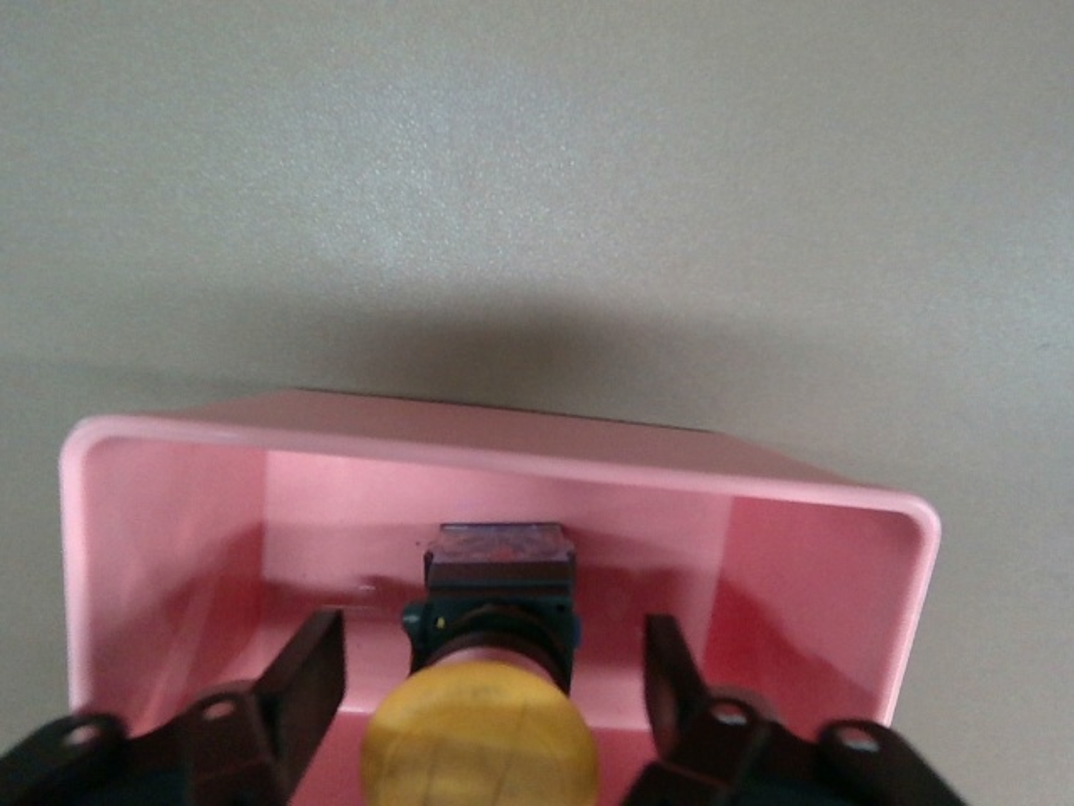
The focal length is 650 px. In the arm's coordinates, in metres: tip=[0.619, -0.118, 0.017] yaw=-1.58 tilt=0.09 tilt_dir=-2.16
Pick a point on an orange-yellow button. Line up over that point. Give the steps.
Orange-yellow button: pixel (480, 741)
Where the gripper would land: (496, 602)
Gap right in the image: about -0.003 m
Gap up in the image: about 0.017 m, after correcting for the viewing angle (in raw pixels, the point is below the landing spot)
Image right, in the arm's axes = (cos(yaw), sin(yaw)) = (cos(-1.58), sin(-1.58)) = (-0.009, -1.000)
Image up, in the arm's axes = (-sin(yaw), cos(yaw)) = (1.000, -0.009)
Move = gap right * image right + gap up * image up = -0.003 * (-0.009, -1.000) + 0.017 * (1.000, -0.009) = (0.017, 0.003) m
New position = tip + move = (0.619, -0.118) + (0.017, 0.003) = (0.636, -0.115) m
Length of the move = sqrt(0.017^2 + 0.003^2) = 0.017 m
Lined up already (within 0.02 m)? 0.017 < 0.02, so yes
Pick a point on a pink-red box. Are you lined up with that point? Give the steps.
Pink-red box: pixel (187, 502)
Where the gripper would land: (496, 602)
Gap right in the image: about -0.062 m
Gap up in the image: about 0.045 m
Image right, in the arm's axes = (cos(yaw), sin(yaw)) = (cos(-1.58), sin(-1.58)) = (-0.009, -1.000)
Image up, in the arm's axes = (-sin(yaw), cos(yaw)) = (1.000, -0.009)
Move = gap right * image right + gap up * image up = -0.062 * (-0.009, -1.000) + 0.045 * (1.000, -0.009) = (0.046, 0.062) m
New position = tip + move = (0.619, -0.118) + (0.046, 0.062) = (0.665, -0.056) m
Length of the move = sqrt(0.046^2 + 0.062^2) = 0.077 m
Lined up (within 0.02 m)? 0.077 >= 0.02, so no
